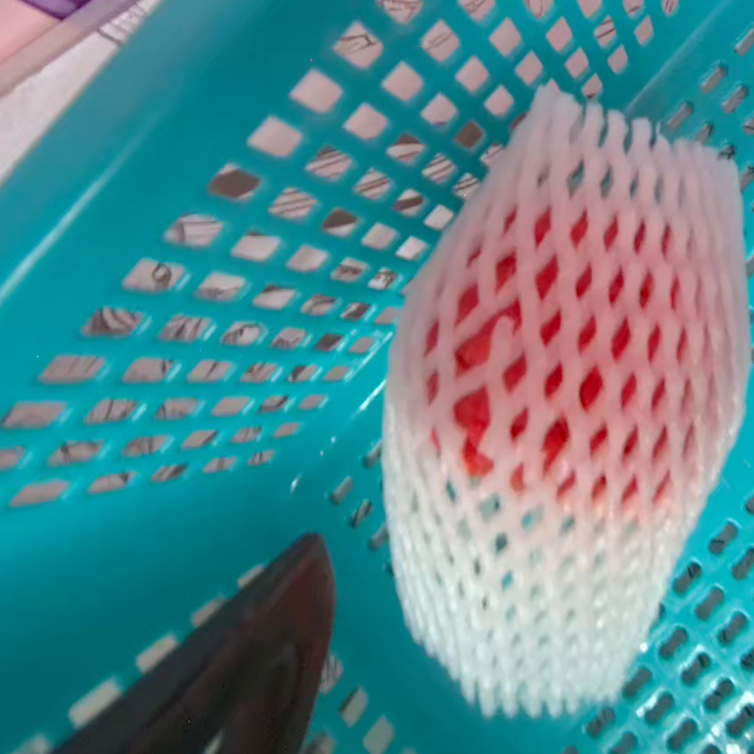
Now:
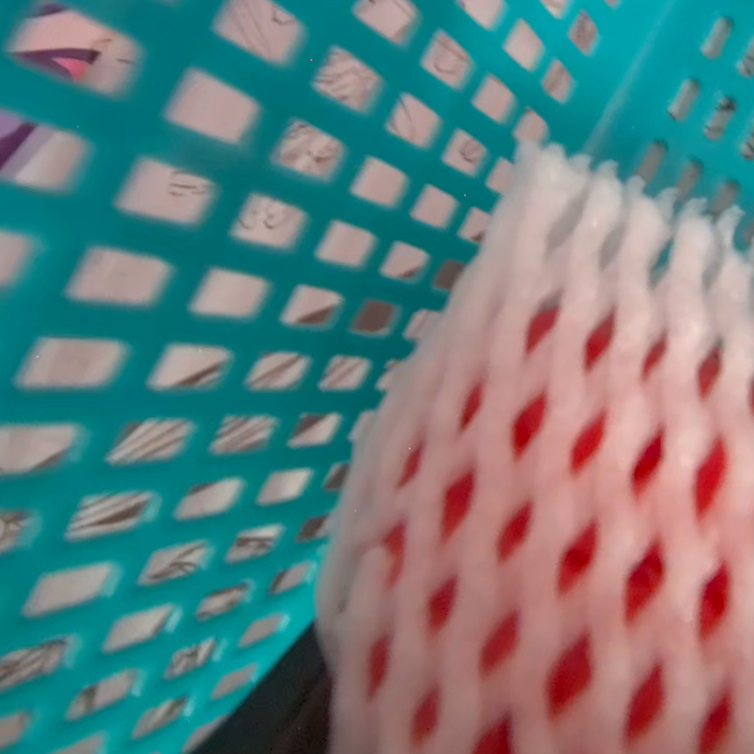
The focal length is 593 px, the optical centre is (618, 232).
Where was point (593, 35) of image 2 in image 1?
out of view
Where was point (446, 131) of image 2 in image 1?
[603, 13]
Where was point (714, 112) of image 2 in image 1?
out of view
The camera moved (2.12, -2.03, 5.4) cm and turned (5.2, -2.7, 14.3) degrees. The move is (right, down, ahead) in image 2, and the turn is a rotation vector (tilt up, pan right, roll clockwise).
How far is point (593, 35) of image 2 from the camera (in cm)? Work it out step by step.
Match in image 1: out of view, so can't triangulate
Depth ≈ 12.1 cm
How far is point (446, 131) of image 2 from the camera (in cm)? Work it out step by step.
Match in image 1: (603, 13)
Lens distortion: small, but non-square pixels can throw off triangulation
Depth ≈ 10.0 cm
